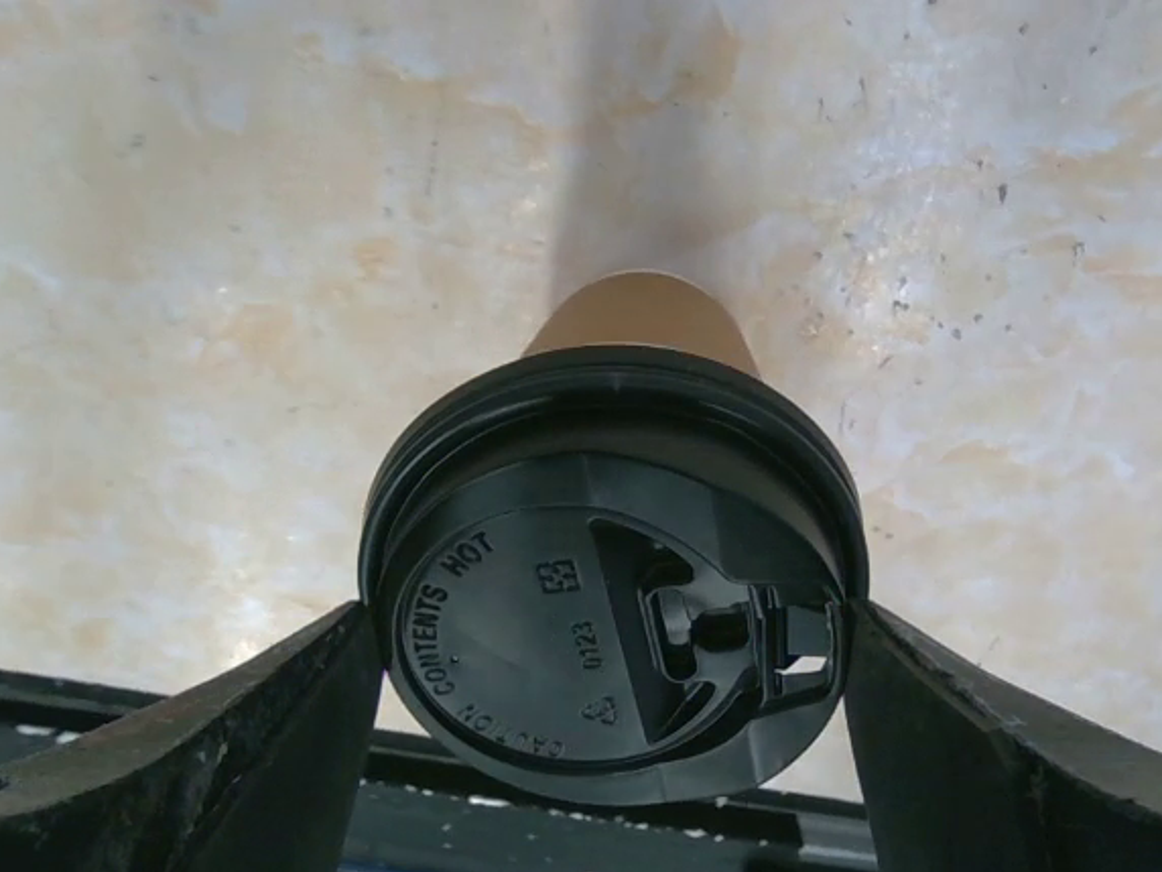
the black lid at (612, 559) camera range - 5.1 inches.
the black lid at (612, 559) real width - 3.0 inches.
